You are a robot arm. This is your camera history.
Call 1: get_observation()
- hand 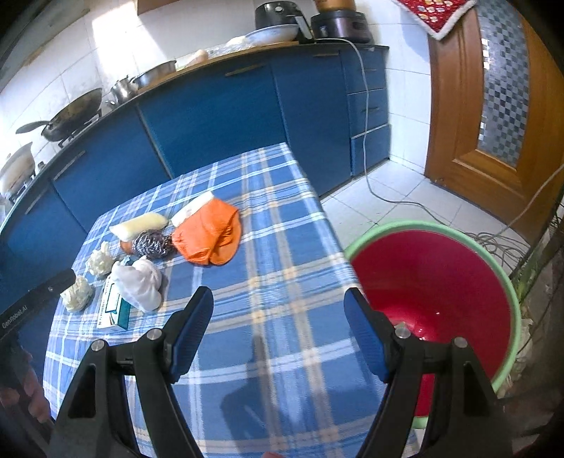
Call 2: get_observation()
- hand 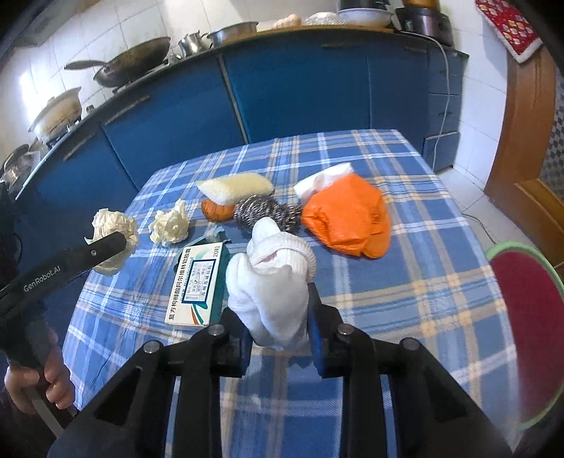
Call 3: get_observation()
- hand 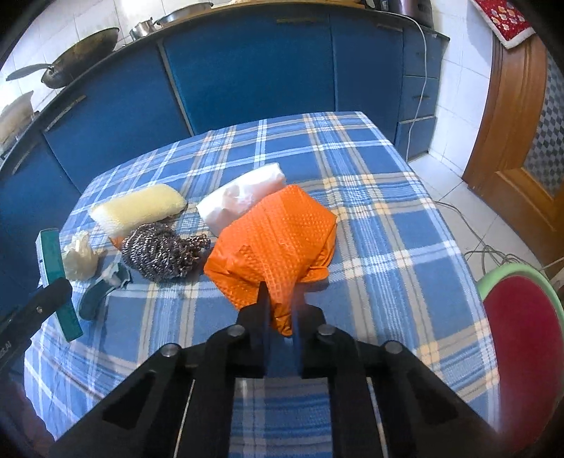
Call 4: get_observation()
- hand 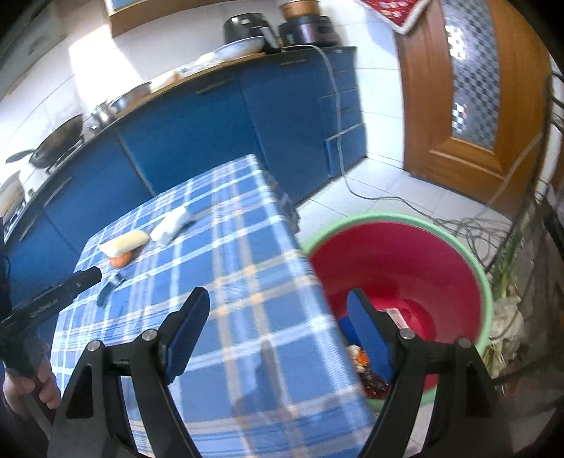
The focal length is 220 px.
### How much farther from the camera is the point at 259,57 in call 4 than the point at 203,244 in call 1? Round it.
39 centimetres

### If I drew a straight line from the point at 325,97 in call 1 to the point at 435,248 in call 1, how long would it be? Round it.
83 centimetres

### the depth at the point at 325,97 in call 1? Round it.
79 centimetres

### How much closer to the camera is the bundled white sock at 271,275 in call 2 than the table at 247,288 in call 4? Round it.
13 centimetres

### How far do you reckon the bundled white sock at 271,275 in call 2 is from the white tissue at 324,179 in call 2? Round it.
17 centimetres

